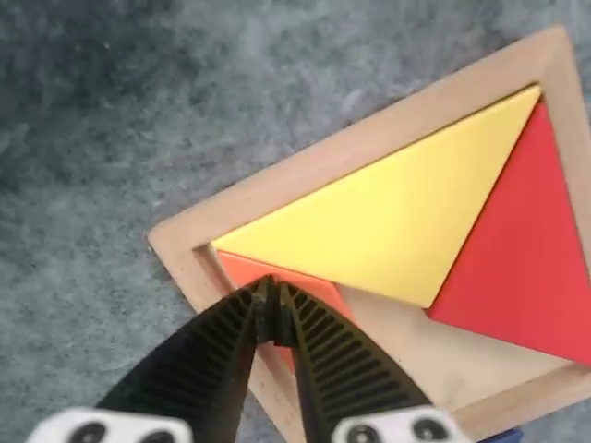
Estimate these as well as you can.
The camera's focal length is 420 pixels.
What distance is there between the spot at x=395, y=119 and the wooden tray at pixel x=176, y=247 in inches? 2.7
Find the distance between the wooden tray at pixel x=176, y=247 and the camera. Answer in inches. 4.5
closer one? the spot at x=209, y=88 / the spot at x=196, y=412 spot at x=196, y=412
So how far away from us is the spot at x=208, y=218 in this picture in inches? 4.4
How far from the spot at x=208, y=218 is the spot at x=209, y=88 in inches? 1.3
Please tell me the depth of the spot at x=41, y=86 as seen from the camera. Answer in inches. 4.1
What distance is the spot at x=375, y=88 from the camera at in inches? 4.4
